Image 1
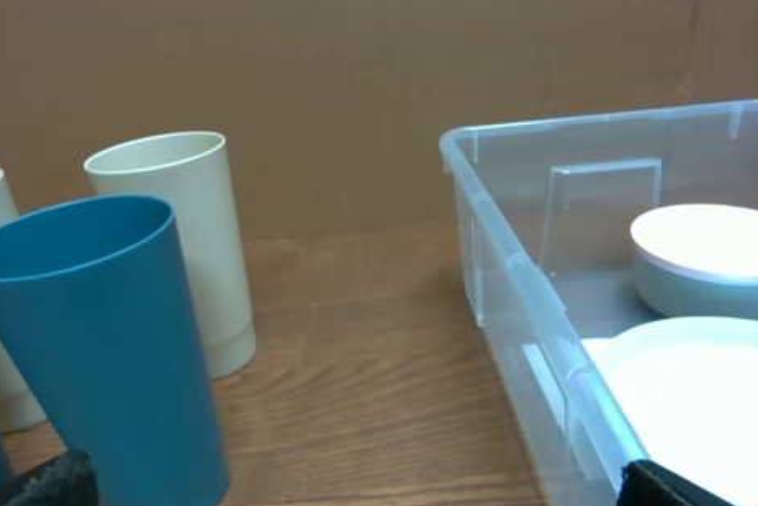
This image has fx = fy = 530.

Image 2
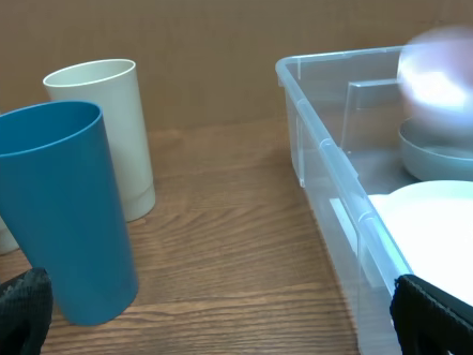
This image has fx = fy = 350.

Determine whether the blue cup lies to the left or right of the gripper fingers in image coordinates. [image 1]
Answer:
left
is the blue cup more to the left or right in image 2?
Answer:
left
